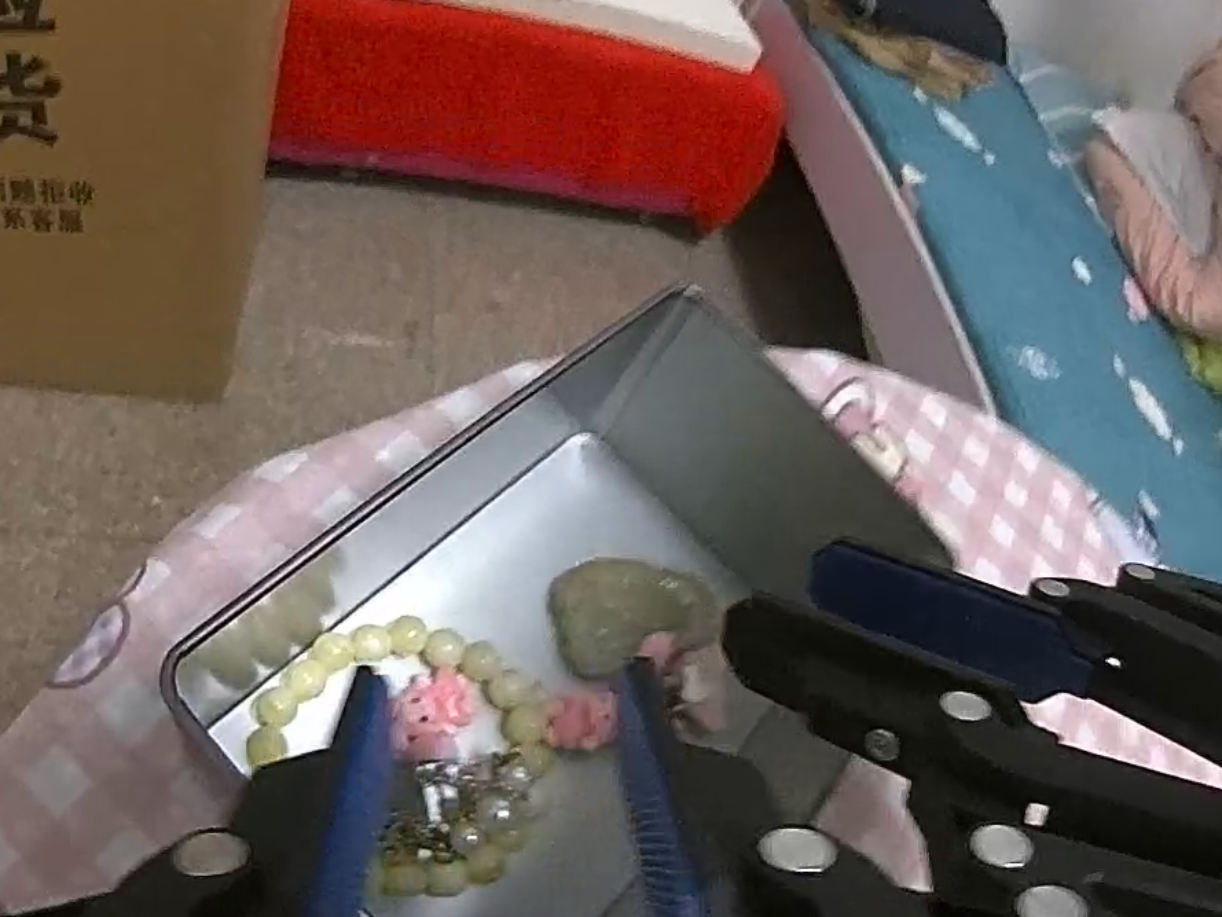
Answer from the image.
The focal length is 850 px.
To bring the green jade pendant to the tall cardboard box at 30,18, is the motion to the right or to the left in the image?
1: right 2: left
2: left
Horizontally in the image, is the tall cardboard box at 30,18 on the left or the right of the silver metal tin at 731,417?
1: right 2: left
2: left
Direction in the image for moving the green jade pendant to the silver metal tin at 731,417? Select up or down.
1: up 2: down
1: up
